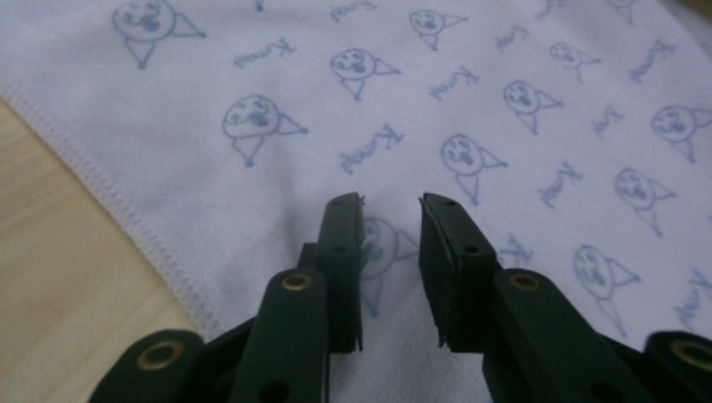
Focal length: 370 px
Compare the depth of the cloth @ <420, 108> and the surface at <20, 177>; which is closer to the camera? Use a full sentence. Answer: Between the cloth @ <420, 108> and the surface at <20, 177>, the one more in the foreground is the surface at <20, 177>.
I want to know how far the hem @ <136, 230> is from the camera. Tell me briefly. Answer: Measured from the camera, the hem @ <136, 230> is 3.9 inches away.
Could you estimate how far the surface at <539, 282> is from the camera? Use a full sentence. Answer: Looking through the camera, the surface at <539, 282> is about 2.7 inches away.
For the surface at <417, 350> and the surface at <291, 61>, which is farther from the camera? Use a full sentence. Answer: In this photo, of the surface at <417, 350> and the surface at <291, 61>, the more distant one is the surface at <291, 61>.
